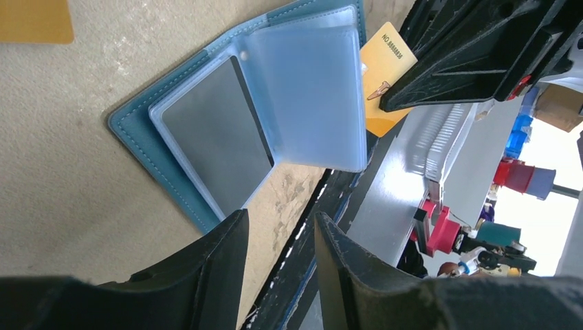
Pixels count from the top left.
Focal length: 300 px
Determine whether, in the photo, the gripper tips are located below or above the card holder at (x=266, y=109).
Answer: below
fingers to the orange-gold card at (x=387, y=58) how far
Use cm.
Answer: 10.9
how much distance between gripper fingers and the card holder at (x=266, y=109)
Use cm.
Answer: 6.9
